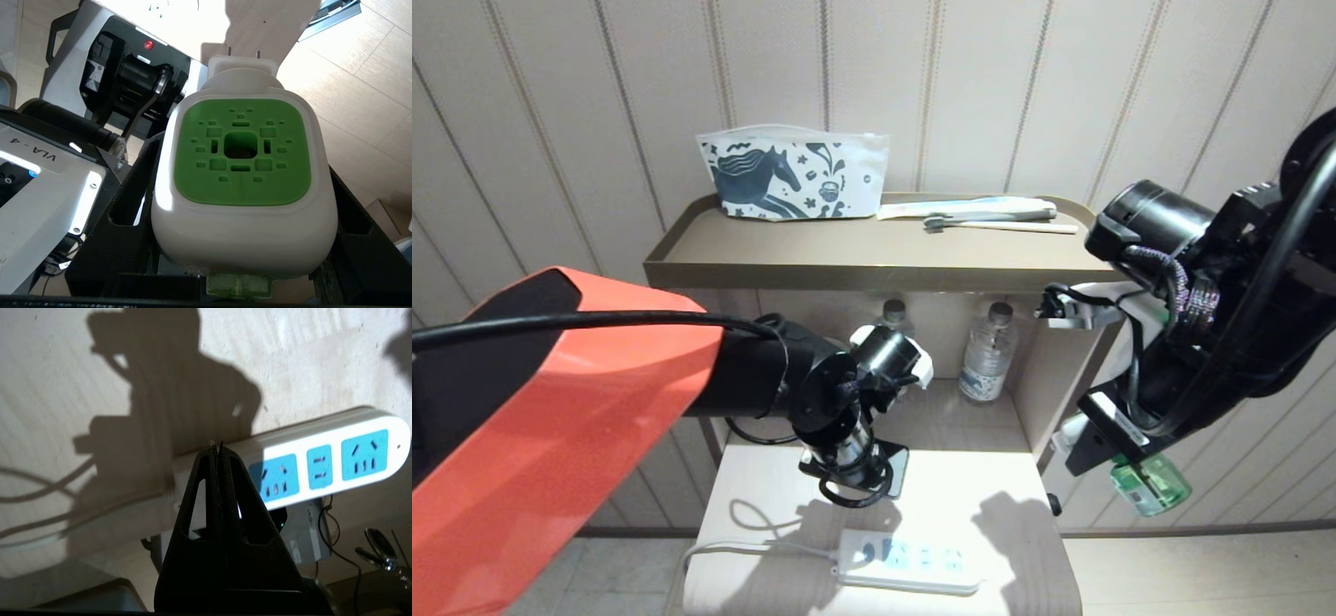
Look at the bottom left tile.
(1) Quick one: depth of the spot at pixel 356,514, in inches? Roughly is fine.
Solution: 45 inches, roughly.
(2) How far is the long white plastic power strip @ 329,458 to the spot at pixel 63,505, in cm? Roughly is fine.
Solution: 21 centimetres or so.
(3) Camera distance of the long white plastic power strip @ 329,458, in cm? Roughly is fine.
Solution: It's 21 centimetres away.
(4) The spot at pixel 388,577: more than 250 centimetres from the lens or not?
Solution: no
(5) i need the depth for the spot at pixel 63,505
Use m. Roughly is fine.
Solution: Its depth is about 0.22 metres.
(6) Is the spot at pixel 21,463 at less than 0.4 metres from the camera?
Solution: yes
